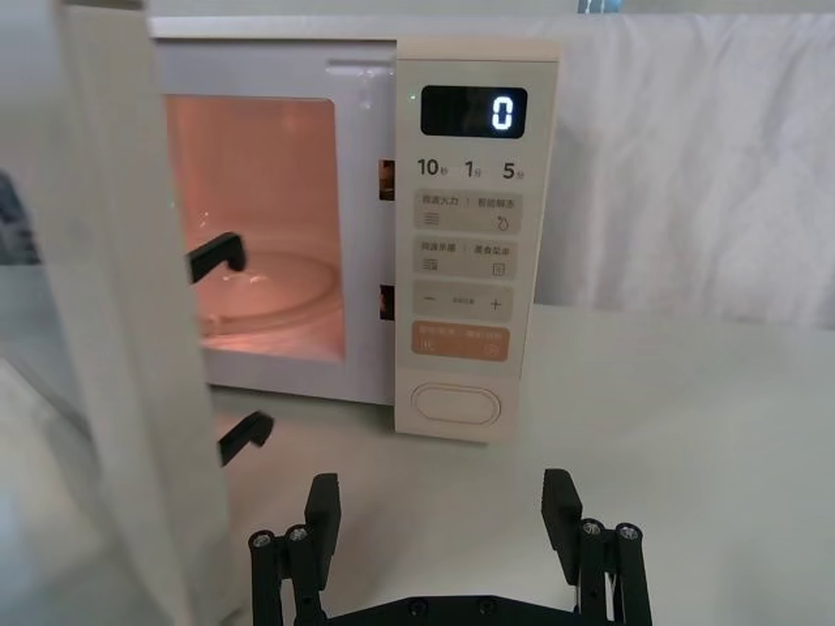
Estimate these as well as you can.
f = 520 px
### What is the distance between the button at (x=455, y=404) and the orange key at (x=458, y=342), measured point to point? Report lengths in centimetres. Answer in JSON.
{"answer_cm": 4.5}

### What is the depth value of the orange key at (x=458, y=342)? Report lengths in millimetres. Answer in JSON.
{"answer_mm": 310}

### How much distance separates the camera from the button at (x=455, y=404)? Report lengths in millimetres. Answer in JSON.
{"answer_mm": 329}

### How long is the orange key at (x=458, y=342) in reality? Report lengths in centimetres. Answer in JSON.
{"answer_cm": 5.7}

